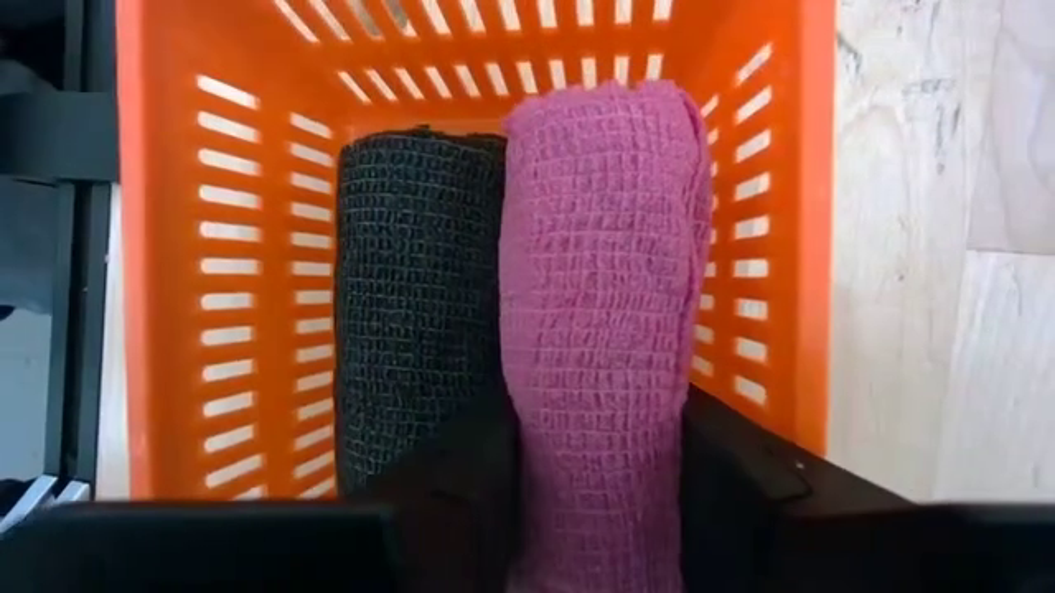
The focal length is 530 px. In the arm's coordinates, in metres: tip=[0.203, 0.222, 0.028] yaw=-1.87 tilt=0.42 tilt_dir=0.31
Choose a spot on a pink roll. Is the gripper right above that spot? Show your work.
Pink roll: pixel (602, 282)
Where the gripper would land: (580, 391)
Gap right in the picture ≈ 0.008 m
Gap up in the picture ≈ 0.022 m
Picture right, in the arm's axes = (cos(yaw), sin(yaw)) = (cos(-1.87), sin(-1.87)) = (-0.295, -0.956)
Picture up, in the arm's axes = (-sin(yaw), cos(yaw)) = (0.956, -0.295)
Move = gap right × picture right + gap up × picture up = 0.008 × (-0.295, -0.956) + 0.022 × (0.956, -0.295) = (0.019, -0.014) m
Goal = tip + move = (0.203, 0.222) + (0.019, -0.014) = (0.222, 0.208) m
Distance to move = √(0.019² + (-0.014)²) = 0.024 m
Lined up (within 0.02 m)? 0.024 ≥ 0.02, so no
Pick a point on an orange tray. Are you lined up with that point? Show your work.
Orange tray: pixel (159, 247)
Where the gripper would land: (580, 391)
Gap right in the picture ≈ -0.065 m
Gap up in the picture ≈ 0.028 m
Picture right, in the arm's axes = (cos(yaw), sin(yaw)) = (cos(-1.87), sin(-1.87)) = (-0.295, -0.956)
Picture up, in the arm's axes = (-sin(yaw), cos(yaw)) = (0.956, -0.295)
Move = gap right × picture right + gap up × picture up = -0.065 × (-0.295, -0.956) + 0.028 × (0.956, -0.295) = (0.046, 0.054) m
Goal = tip + move = (0.203, 0.222) + (0.046, 0.054) = (0.249, 0.276) m
Distance to move = √(0.046² + 0.054²) = 0.071 m
Lined up (within 0.02 m)? 0.071 ≥ 0.02, so no
